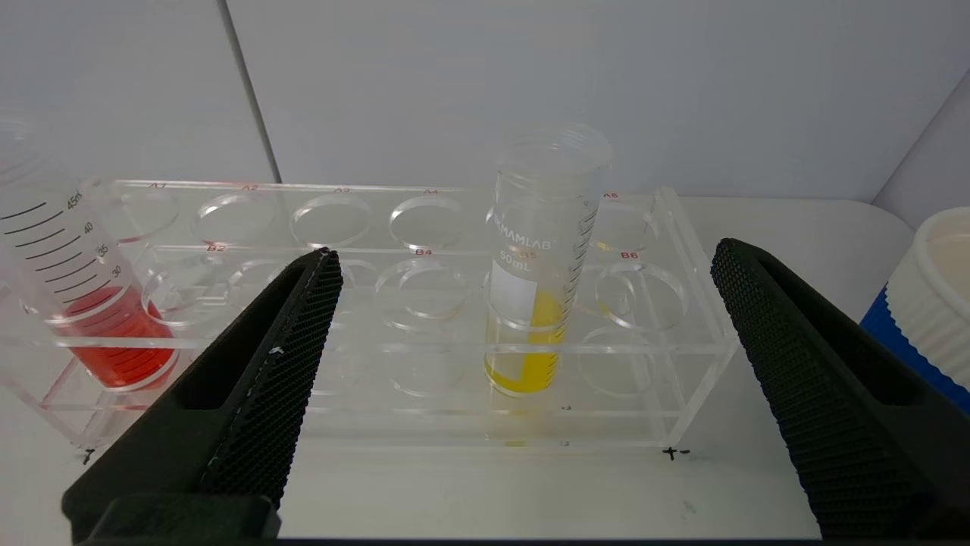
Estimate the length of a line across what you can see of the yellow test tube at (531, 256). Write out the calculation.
Real size ~ 2.6 cm
Opposite edges: (496, 249), (583, 268)
Apparent size = sqrt((583 - 496)**2 + (268 - 249)**2) = 89 px
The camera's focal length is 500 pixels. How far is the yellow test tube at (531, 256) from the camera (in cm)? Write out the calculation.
Distance from the camera = focal length * real size / apparent size = 500 * 2.6 / 89 = 14.6 cm
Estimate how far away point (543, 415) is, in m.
0.207
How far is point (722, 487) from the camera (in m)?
0.191
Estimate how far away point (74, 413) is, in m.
0.197
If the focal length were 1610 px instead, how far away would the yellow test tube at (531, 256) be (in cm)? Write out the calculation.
Distance from the camera = focal length * real size / apparent size = 1610 * 2.6 / 89 = 47.0 cm
